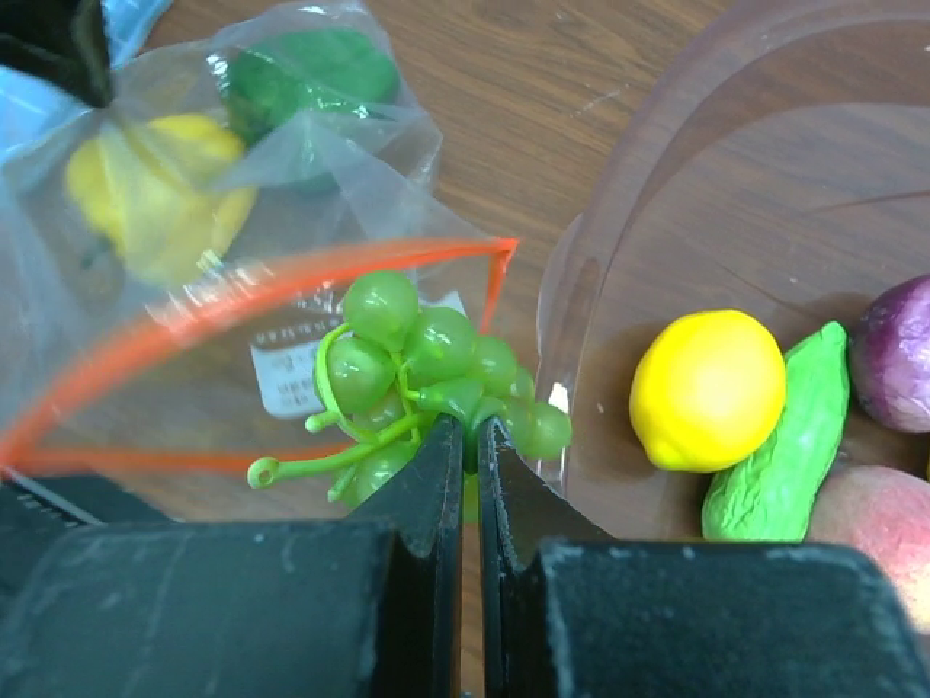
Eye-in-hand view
need width of the lemon seen at column 708, row 381
Give it in centimetres. A rough figure will do.
7 cm.

Looking at this photo, what's the depth of the purple onion seen at column 890, row 342? Give it in centimetres. A rough figure will do.
27 cm.

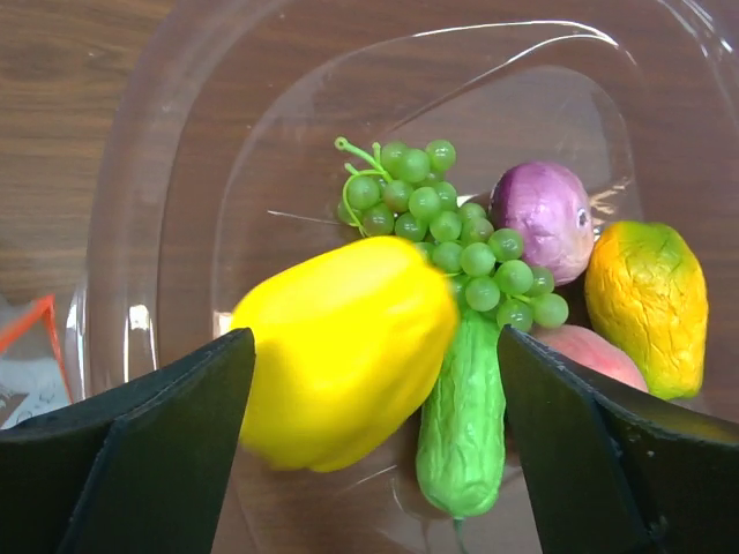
need width of the purple onion seen at column 537, row 199
Give it in centimetres. A rough figure will do.
7 cm.

Looking at this photo, what's the depth of the green cucumber seen at column 460, row 458? Give it in centimetres. A rough figure will do.
22 cm.

